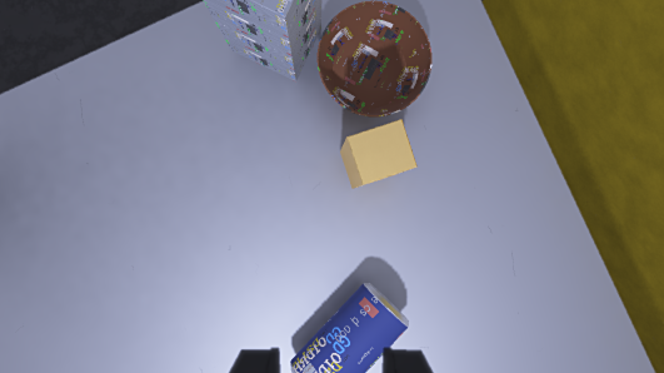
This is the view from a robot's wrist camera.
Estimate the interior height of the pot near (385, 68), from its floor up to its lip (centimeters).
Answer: 4.9
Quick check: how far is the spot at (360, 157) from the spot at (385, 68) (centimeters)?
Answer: 17.5
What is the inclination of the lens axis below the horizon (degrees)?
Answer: 87
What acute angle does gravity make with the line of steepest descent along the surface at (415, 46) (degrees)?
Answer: 19
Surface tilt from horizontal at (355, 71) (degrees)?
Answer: 0
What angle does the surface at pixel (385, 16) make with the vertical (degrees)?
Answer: 18
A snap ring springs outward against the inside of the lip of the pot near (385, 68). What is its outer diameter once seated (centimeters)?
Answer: 11.6
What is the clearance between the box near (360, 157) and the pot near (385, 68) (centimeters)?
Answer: 1.7
